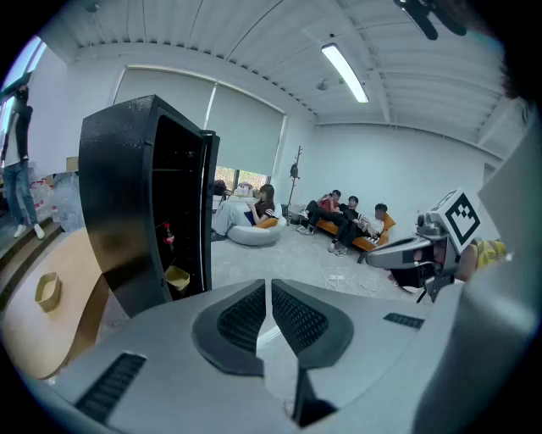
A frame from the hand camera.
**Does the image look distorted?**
Yes, it has strong fisheye distortion with dark, rounded edges.

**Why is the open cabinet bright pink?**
The open cabinet isn't pink; it's black.

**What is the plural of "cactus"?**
The plural of "cactus" is "cacti" or "cactuses".

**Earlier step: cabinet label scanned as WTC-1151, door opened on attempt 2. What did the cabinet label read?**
WTC-1151

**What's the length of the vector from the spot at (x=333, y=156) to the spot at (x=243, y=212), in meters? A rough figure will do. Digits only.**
2.8

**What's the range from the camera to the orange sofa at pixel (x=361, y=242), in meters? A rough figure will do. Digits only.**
1.9

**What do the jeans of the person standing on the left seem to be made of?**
Denim

